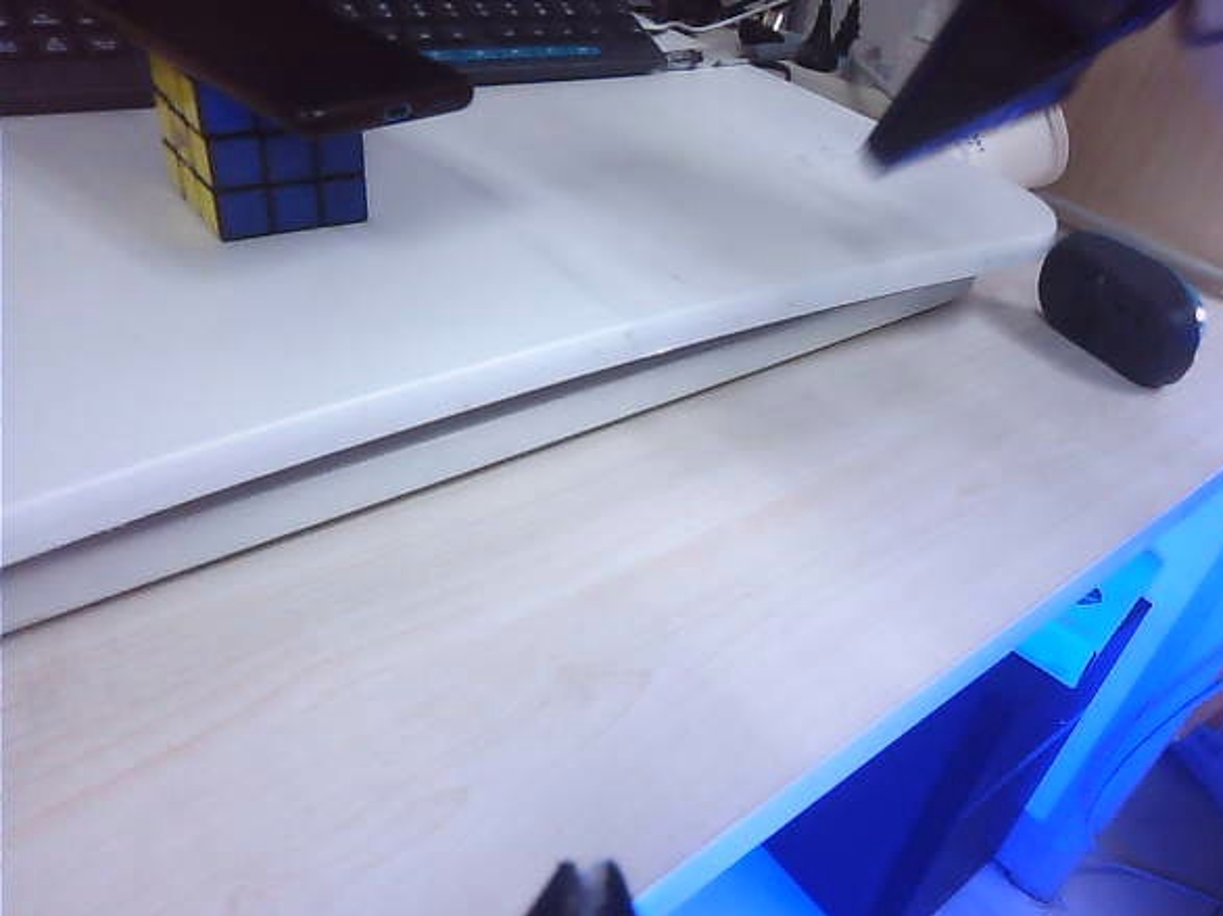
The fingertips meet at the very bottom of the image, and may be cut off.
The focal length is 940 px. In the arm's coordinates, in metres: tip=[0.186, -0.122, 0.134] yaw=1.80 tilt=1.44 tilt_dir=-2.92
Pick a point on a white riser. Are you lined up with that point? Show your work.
White riser: pixel (629, 232)
Where the gripper would land if it went straight down: below the picture
Offset right in the picture ~ -0.013 m
Offset up in the picture ~ 0.349 m
Picture right, in the arm's axes = (cos(yaw), sin(yaw)) = (cos(1.80), sin(1.80)) = (-0.227, 0.974)
Picture up, in the arm's axes = (-sin(yaw), cos(yaw)) = (-0.974, -0.227)
Move = offset right * picture right + offset up * picture up = -0.013 * (-0.227, 0.974) + 0.349 * (-0.974, -0.227) = (-0.337, -0.092) m
Target = tip + move = (0.186, -0.122) + (-0.337, -0.092) = (-0.151, -0.214) m
Length of the move = sqrt((-0.337)**2 + (-0.092)**2) = 0.349 m
Lined up (within 0.02 m)? 0.349 >= 0.02, so no
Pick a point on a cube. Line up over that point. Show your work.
Cube: pixel (261, 170)
Where the gripper would land if it went straight down: below the picture
Offset right in the picture ~ -0.146 m
Offset up in the picture ~ 0.297 m
Picture right, in the arm's axes = (cos(yaw), sin(yaw)) = (cos(1.80), sin(1.80)) = (-0.227, 0.974)
Picture up, in the arm's axes = (-sin(yaw), cos(yaw)) = (-0.974, -0.227)
Move = offset right * picture right + offset up * picture up = -0.146 * (-0.227, 0.974) + 0.297 * (-0.974, -0.227) = (-0.256, -0.210) m
Target = tip + move = (0.186, -0.122) + (-0.256, -0.210) = (-0.070, -0.332) m
Length of the move = sqrt((-0.256)**2 + (-0.210)**2) = 0.331 m
Lined up already (within 0.02 m)? 0.331 >= 0.02, so no
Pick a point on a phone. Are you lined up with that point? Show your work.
Phone: pixel (295, 51)
Where the gripper would land if it went straight down: below the picture
Offset right in the picture ~ -0.130 m
Offset up in the picture ~ 0.299 m
Picture right, in the arm's axes = (cos(yaw), sin(yaw)) = (cos(1.80), sin(1.80)) = (-0.227, 0.974)
Picture up, in the arm's axes = (-sin(yaw), cos(yaw)) = (-0.974, -0.227)
Move = offset right * picture right + offset up * picture up = -0.130 * (-0.227, 0.974) + 0.299 * (-0.974, -0.227) = (-0.262, -0.194) m
Target = tip + move = (0.186, -0.122) + (-0.262, -0.194) = (-0.076, -0.316) m
Length of the move = sqrt((-0.262)**2 + (-0.194)**2) = 0.326 m
Lined up (within 0.02 m)? 0.326 >= 0.02, so no
